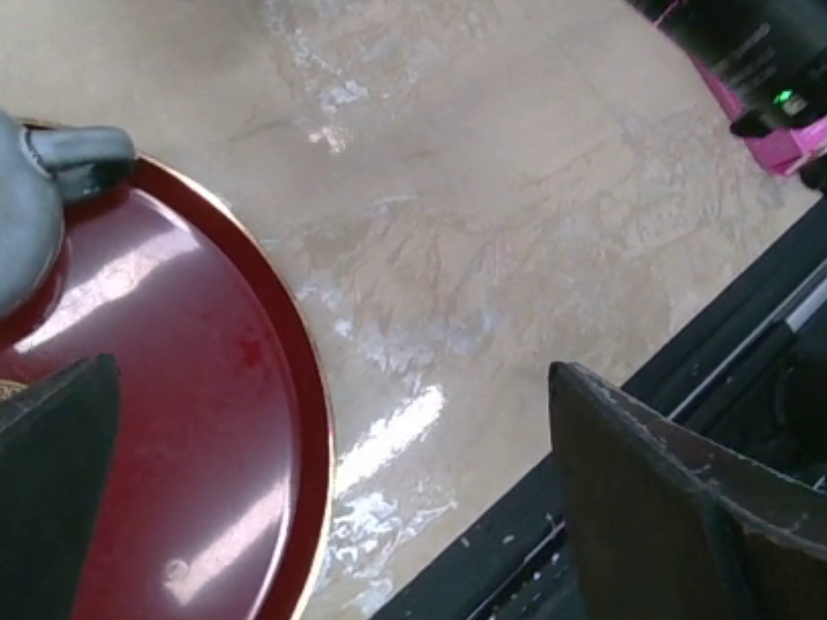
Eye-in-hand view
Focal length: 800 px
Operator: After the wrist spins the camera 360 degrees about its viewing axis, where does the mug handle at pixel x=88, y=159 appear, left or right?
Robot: left
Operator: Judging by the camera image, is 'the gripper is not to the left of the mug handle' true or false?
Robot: true
